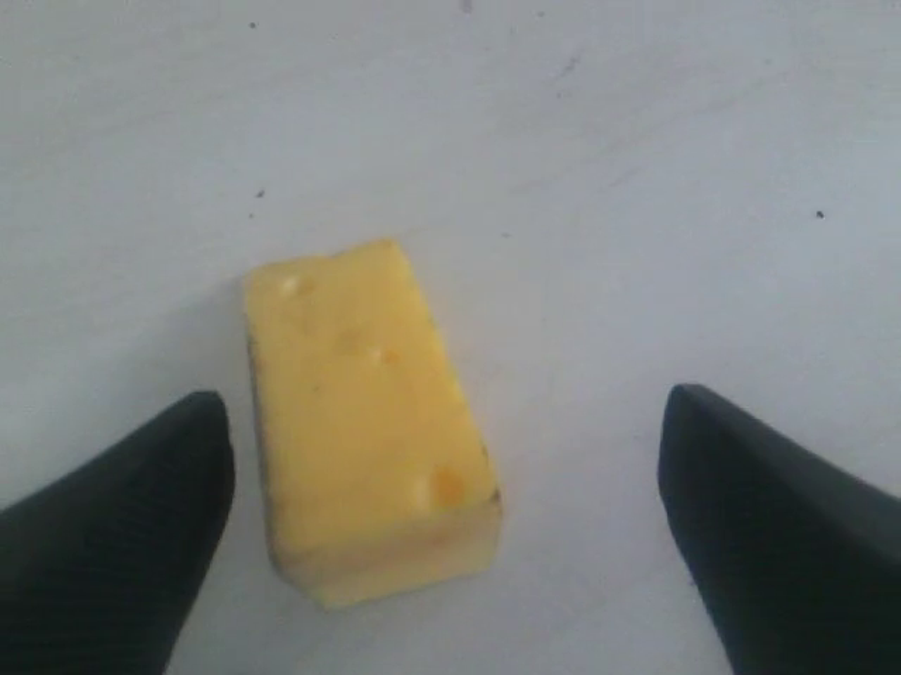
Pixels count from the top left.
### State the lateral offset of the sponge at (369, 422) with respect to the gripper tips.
0.5 inches left to line up with the sponge at (369, 422).

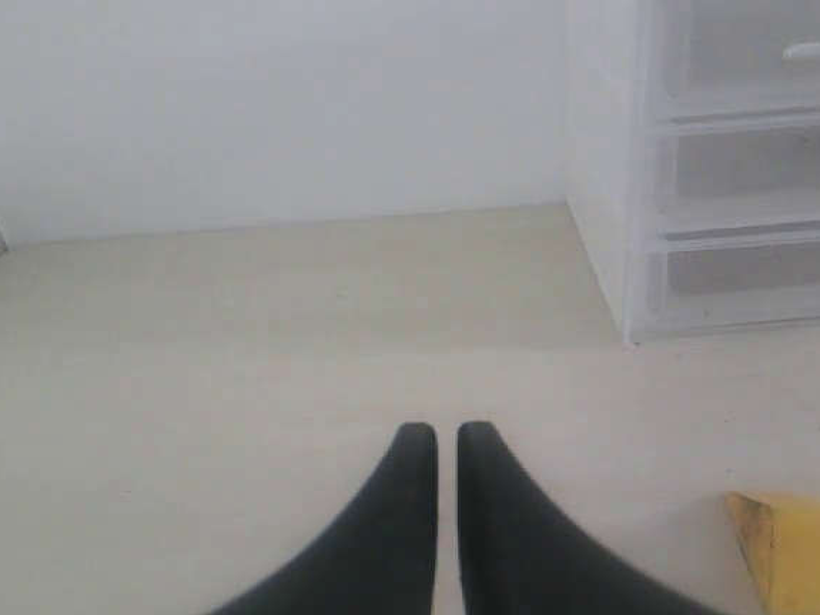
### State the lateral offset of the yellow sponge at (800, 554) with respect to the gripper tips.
5.5 inches right to line up with the yellow sponge at (800, 554).

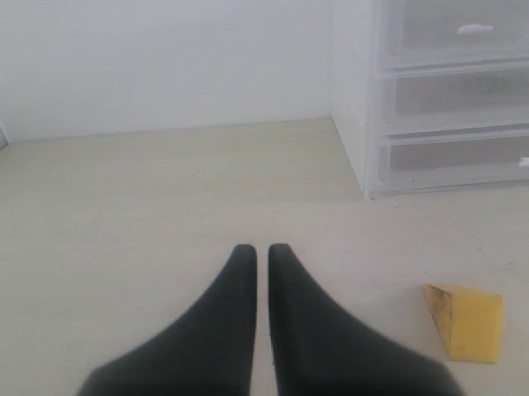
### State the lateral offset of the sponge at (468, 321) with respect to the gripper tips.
5.5 inches right to line up with the sponge at (468, 321).

